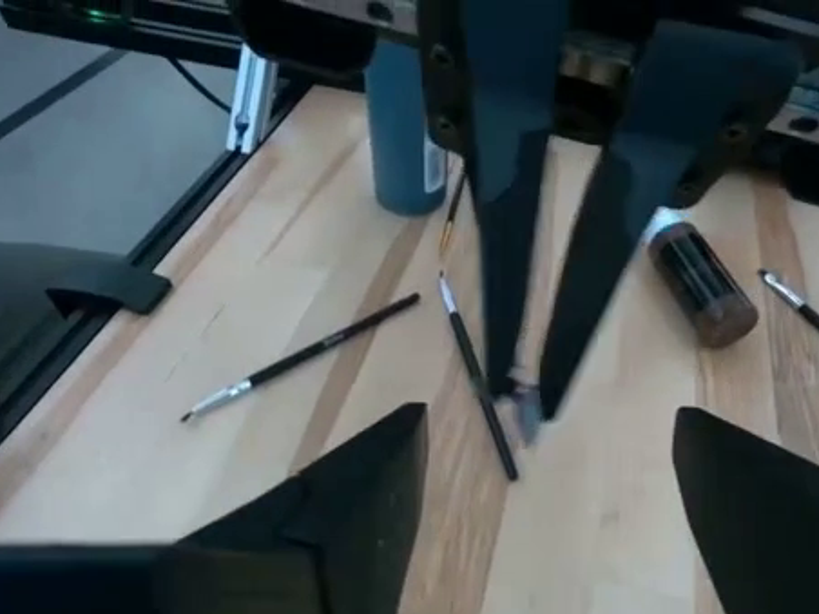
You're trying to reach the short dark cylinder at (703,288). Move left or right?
Easy: right.
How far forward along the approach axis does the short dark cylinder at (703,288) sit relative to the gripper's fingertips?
0.222m ahead.
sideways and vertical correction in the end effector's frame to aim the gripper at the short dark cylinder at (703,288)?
Move 0.105m right and 0.040m down.
